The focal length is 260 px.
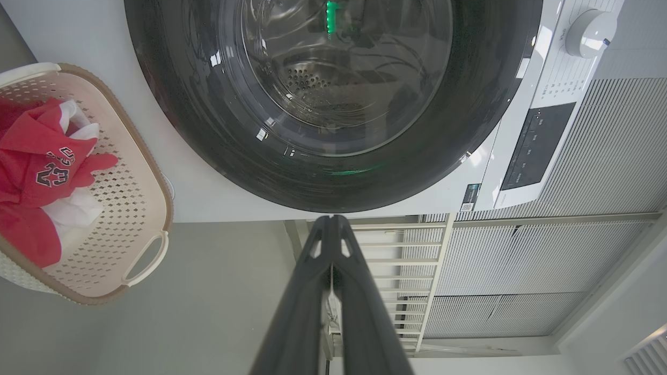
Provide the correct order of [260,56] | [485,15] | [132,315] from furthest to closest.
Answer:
[132,315] → [260,56] → [485,15]

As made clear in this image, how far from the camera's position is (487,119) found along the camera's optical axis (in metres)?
0.337

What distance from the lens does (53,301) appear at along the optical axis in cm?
38.2

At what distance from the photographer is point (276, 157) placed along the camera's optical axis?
40.8 cm

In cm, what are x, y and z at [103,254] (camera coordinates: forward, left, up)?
(38.7, 35.2, -10.2)

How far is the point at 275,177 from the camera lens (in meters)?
0.416

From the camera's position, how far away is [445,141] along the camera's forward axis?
369 millimetres

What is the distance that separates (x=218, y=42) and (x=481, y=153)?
0.427 meters

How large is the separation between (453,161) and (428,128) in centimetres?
6.1

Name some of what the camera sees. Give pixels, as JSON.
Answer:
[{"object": "white rack", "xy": [411, 261]}]

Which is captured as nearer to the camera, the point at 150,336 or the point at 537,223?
the point at 150,336

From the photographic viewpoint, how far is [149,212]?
0.449m

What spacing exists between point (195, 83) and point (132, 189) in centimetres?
24.1

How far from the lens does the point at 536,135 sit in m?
0.408

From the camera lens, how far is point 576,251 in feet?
5.415

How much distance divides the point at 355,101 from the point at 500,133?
228 millimetres

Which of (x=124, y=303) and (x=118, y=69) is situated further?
(x=124, y=303)

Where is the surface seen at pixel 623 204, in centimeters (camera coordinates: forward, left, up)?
(142.7, -165.4, -10.0)
